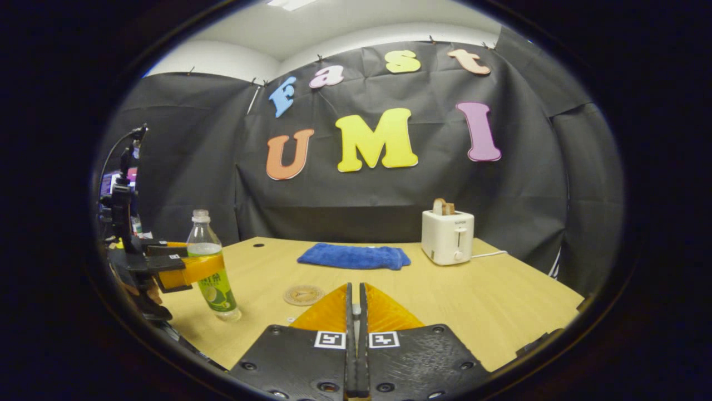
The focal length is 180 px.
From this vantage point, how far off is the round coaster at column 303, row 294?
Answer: Close to 14.9 inches.
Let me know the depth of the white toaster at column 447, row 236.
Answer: Maybe 18.6 inches.
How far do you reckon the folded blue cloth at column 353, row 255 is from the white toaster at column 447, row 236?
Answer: About 12.5 inches.
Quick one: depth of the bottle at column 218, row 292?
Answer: That's 8.0 inches.
